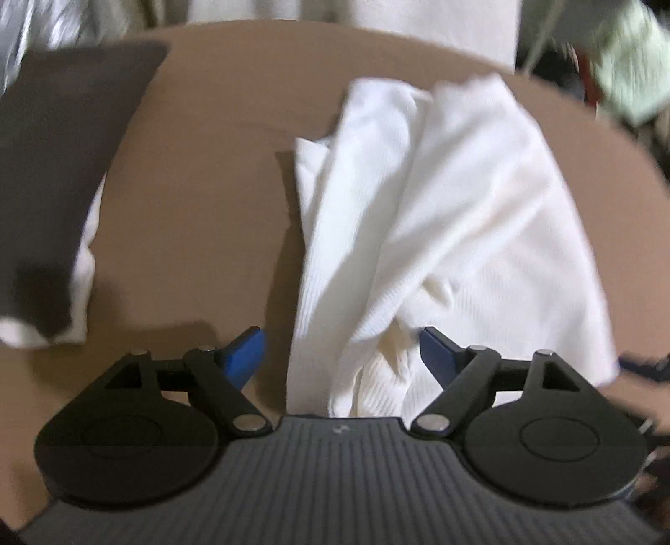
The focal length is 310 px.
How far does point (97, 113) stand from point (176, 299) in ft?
0.683

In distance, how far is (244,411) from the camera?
6.9 centimetres

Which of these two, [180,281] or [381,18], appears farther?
[381,18]

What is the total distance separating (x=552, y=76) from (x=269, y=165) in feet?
3.231

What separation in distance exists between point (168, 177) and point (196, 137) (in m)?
0.060

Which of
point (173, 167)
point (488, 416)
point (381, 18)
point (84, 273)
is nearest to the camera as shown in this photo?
point (488, 416)

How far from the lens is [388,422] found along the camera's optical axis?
0.065 meters

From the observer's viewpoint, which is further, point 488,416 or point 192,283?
point 192,283

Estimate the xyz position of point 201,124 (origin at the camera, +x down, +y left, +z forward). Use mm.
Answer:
(-174, 161, 300)

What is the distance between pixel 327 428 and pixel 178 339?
19.5 cm

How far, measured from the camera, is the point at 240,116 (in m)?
0.307

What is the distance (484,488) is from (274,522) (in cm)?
3.9

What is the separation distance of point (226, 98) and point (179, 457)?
0.379 metres

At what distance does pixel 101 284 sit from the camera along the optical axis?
8.54 inches

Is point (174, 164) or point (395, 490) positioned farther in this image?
point (174, 164)

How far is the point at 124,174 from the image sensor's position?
0.263m

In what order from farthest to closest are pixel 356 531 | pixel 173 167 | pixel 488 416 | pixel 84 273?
1. pixel 173 167
2. pixel 84 273
3. pixel 488 416
4. pixel 356 531

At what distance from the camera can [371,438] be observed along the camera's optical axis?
60 mm

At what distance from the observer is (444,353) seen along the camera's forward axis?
0.119 m

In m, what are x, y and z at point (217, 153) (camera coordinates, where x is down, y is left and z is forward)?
(-0.128, 0.130, 0.288)

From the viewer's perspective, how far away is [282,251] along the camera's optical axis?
0.254 metres

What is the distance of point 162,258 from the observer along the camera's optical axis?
0.237 meters

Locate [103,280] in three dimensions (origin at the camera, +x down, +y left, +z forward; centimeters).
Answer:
(0.4, 21.4, 21.8)
